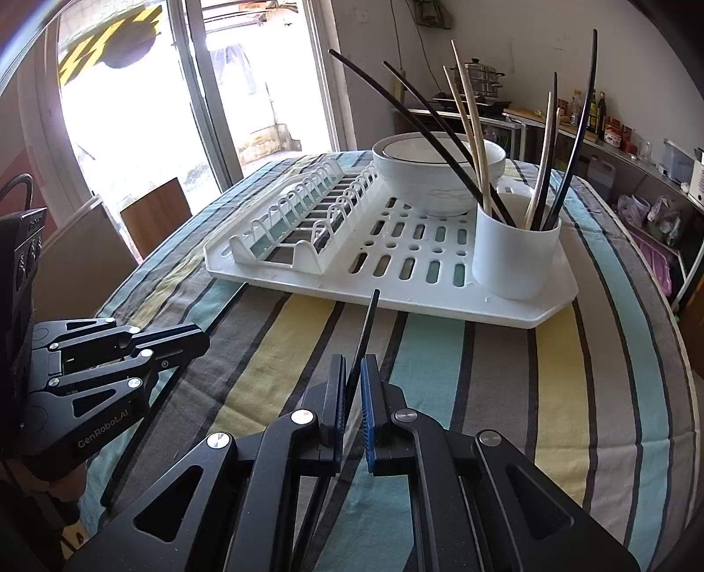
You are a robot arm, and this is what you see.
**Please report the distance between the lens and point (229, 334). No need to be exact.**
I'd say 22 centimetres.

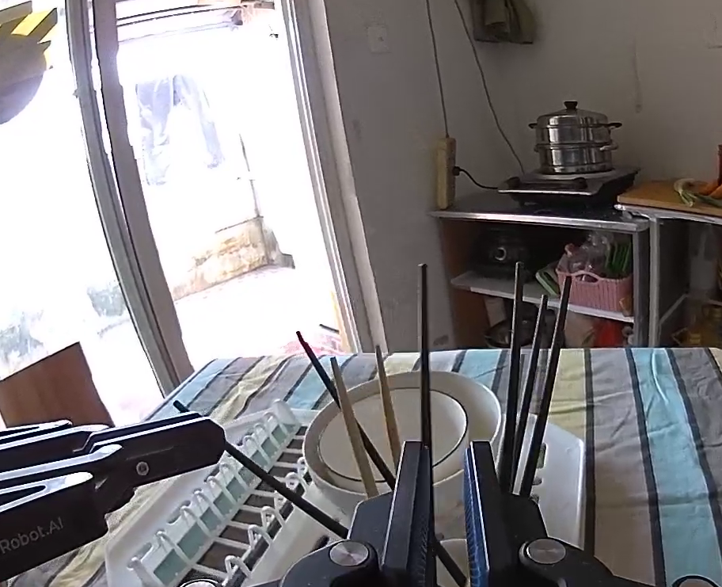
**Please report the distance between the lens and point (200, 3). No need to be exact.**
I'd say 269 centimetres.

